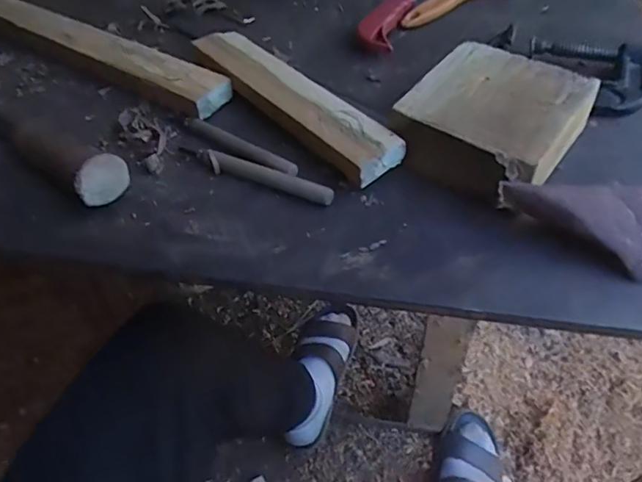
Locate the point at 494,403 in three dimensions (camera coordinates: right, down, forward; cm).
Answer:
(32.7, 30.6, 102.3)

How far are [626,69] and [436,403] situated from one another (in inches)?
23.66

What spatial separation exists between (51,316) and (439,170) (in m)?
1.110

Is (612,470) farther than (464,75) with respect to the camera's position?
Yes

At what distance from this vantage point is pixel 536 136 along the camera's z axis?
341 mm

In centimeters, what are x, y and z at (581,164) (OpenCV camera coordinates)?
(18.6, -5.4, 39.0)

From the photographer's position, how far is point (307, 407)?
823mm

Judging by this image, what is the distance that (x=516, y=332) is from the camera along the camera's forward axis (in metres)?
1.156

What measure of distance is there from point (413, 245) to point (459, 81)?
13.2 cm

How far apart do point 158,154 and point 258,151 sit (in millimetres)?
84

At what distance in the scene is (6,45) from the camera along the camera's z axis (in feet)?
1.799

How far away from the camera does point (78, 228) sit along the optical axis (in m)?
0.358

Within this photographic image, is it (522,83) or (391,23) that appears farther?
(391,23)

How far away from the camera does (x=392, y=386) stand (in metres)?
1.084

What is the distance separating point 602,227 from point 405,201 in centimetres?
11.9

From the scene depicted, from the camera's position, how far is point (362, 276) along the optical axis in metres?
0.325

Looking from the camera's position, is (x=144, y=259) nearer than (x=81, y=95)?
Yes

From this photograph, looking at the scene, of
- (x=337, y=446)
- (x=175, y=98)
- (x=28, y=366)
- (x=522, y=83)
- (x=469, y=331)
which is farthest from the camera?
(x=28, y=366)

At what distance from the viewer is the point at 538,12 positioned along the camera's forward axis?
55.3 centimetres

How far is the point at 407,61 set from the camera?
1.610 feet

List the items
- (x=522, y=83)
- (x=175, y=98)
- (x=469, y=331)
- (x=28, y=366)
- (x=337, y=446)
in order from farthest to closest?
1. (x=28, y=366)
2. (x=337, y=446)
3. (x=469, y=331)
4. (x=175, y=98)
5. (x=522, y=83)

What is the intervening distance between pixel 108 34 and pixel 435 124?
0.359m

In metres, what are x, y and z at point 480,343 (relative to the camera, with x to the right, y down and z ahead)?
(0.323, 0.208, 1.099)
